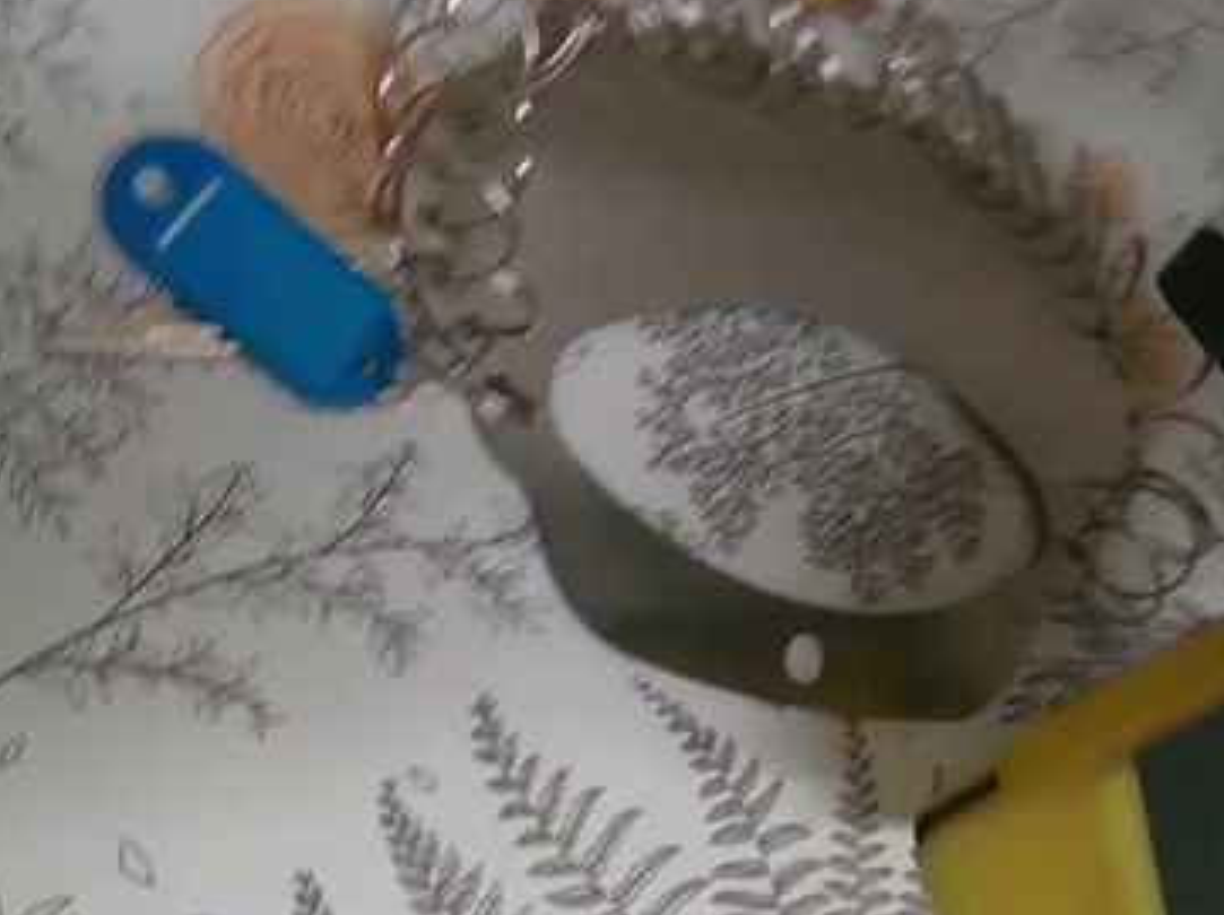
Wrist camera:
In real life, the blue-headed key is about 1.9 in long.
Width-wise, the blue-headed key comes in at 0.8 in.
